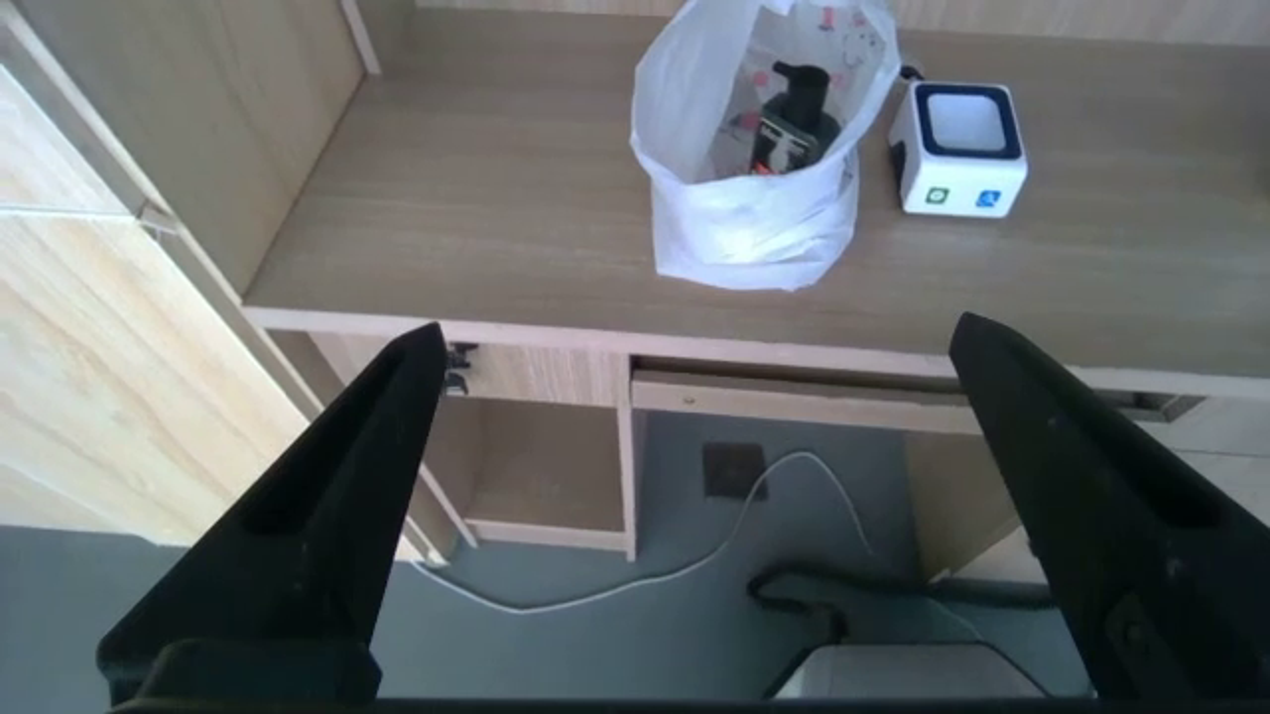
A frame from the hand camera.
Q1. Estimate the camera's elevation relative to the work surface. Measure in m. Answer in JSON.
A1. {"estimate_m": 0.407}

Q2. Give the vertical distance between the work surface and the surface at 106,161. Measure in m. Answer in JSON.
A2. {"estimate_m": 0.144}

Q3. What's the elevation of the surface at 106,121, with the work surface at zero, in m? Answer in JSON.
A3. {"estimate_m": 0.165}

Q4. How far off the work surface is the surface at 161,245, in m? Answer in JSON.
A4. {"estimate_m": 0.080}

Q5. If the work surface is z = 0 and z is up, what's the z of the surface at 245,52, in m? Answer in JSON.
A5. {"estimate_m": 0.122}

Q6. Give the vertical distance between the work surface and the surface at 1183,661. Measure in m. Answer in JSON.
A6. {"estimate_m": 0.328}

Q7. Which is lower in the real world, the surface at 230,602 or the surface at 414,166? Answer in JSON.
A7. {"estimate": "surface at 414,166"}

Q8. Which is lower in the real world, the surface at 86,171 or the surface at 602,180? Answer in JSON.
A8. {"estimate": "surface at 602,180"}

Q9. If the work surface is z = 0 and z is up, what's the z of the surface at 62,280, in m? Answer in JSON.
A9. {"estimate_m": 0.039}

